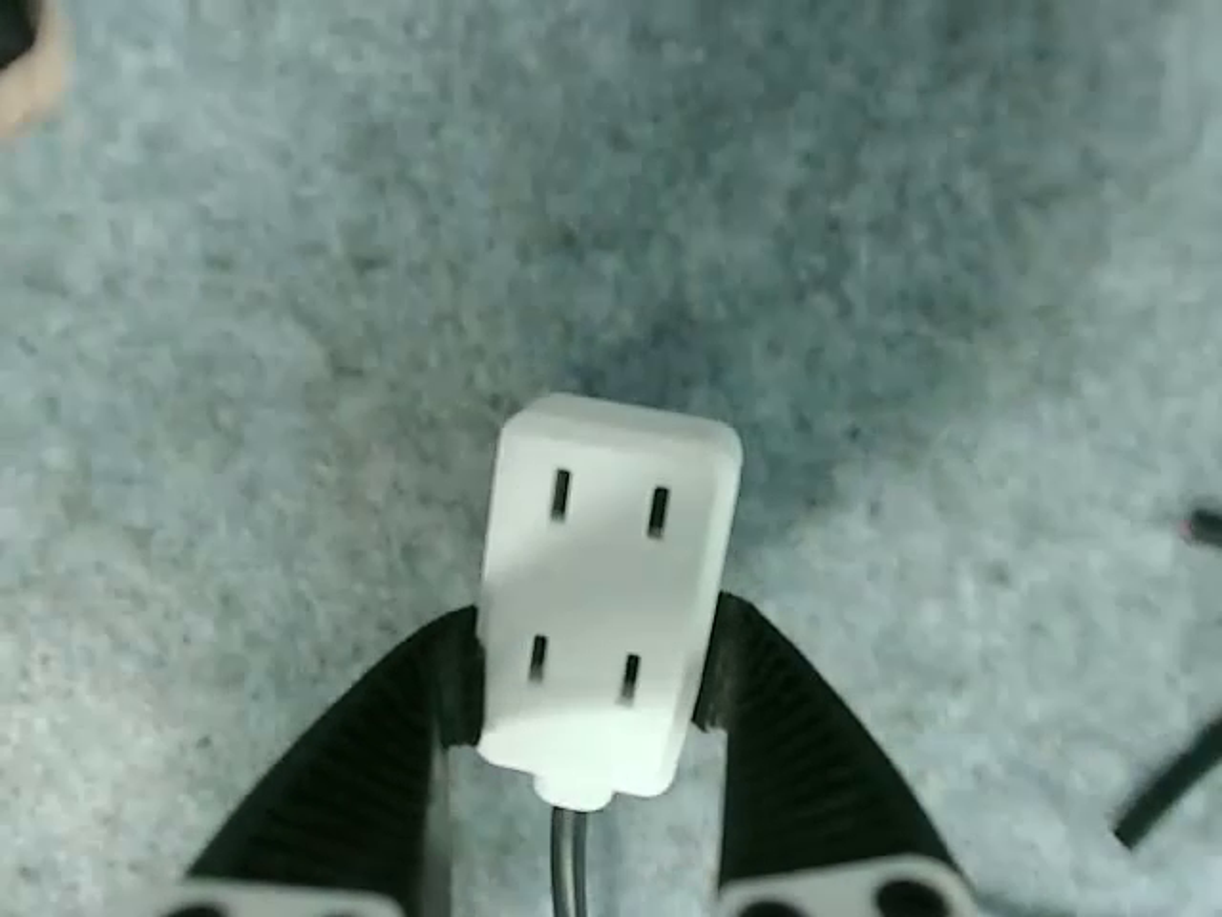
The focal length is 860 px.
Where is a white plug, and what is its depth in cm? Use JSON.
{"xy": [613, 495], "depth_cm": 10.4}
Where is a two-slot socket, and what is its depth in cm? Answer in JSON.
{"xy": [631, 679], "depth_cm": 11.1}
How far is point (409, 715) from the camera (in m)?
0.098
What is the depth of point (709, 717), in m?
0.113
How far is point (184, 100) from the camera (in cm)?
10.6
